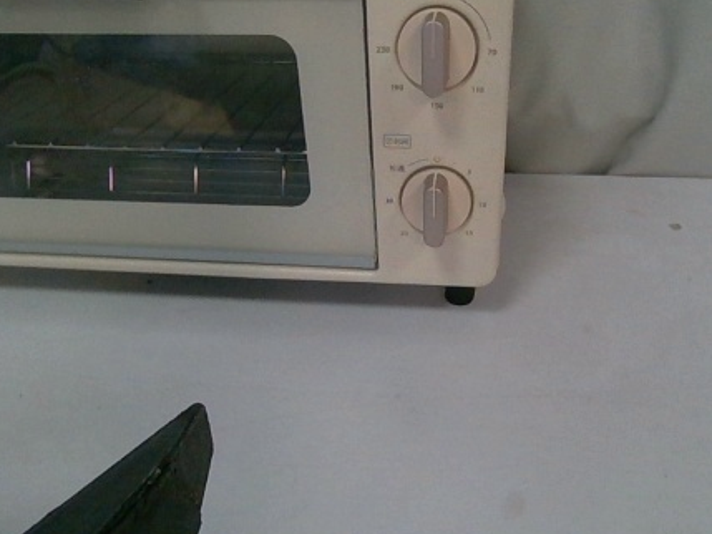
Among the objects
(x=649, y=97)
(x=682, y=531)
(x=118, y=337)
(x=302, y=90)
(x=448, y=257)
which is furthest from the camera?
(x=649, y=97)

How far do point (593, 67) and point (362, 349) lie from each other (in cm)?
28.3

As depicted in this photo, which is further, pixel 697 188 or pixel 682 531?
pixel 697 188

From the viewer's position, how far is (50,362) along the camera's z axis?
364mm

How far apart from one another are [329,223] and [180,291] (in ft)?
0.399

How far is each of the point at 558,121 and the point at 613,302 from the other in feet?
0.601

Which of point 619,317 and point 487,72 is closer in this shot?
point 487,72

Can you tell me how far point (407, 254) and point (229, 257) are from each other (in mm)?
99

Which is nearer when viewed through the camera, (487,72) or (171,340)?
(487,72)

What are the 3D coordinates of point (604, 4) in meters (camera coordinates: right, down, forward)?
(0.174, -0.185, 0.450)

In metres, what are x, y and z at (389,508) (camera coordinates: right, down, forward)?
(0.014, 0.099, 0.268)

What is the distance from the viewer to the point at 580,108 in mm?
497

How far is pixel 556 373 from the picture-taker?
1.093ft

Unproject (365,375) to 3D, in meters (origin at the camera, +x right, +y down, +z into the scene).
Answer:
(0.006, 0.056, 0.340)

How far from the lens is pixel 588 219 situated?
47.3cm

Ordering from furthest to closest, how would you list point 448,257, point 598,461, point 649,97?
1. point 649,97
2. point 448,257
3. point 598,461

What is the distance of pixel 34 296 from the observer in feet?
1.376

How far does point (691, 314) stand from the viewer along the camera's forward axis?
37.1cm

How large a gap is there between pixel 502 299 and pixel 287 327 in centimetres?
12.8

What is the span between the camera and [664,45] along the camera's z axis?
1.502ft

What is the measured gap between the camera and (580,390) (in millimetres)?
321

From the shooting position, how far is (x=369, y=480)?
28.1cm

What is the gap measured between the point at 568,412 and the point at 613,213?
22.4 centimetres
